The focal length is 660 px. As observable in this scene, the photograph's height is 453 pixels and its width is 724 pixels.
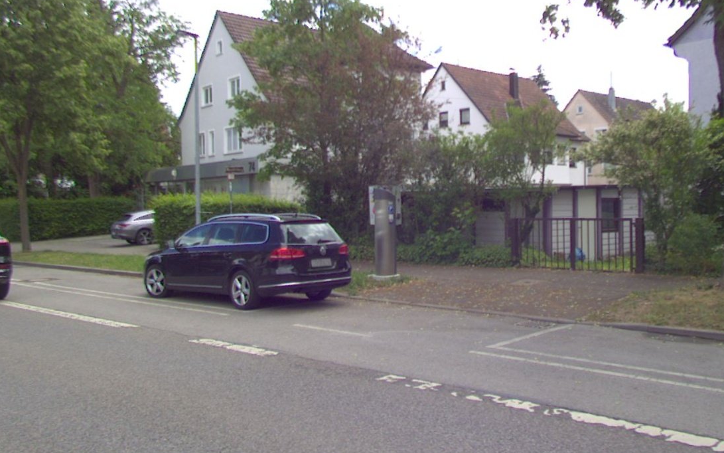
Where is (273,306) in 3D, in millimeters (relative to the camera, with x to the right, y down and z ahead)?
(-1476, 1301, 11334)

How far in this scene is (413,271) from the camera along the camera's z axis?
15.2 metres

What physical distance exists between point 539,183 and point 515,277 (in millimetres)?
3245

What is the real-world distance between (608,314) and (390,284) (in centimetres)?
487

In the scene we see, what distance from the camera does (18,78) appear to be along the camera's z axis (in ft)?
87.5

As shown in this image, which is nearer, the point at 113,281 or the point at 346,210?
the point at 113,281

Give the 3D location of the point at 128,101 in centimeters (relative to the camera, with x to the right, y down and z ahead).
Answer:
(-1591, -834, 4663)

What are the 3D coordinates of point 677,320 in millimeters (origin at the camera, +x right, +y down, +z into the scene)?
(4048, 1174, 8226)

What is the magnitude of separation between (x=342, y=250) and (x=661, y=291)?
198 inches

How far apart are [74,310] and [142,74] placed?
95.8 ft

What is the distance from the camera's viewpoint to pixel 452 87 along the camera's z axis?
4605 centimetres

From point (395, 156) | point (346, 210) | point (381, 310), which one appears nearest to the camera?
point (381, 310)

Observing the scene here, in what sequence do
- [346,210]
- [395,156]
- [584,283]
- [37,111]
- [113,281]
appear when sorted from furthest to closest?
1. [37,111]
2. [346,210]
3. [395,156]
4. [113,281]
5. [584,283]

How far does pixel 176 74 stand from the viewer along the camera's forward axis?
4389 centimetres

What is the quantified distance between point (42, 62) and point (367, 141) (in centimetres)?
1375

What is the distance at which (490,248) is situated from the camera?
619 inches

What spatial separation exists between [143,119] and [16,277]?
29655 millimetres

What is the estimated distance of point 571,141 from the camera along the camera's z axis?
590 inches

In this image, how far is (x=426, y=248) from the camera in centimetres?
1666

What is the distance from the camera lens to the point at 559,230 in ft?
56.7

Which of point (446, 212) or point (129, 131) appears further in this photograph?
point (129, 131)

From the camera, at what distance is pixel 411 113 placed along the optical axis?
18095mm

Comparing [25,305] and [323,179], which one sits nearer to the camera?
[25,305]
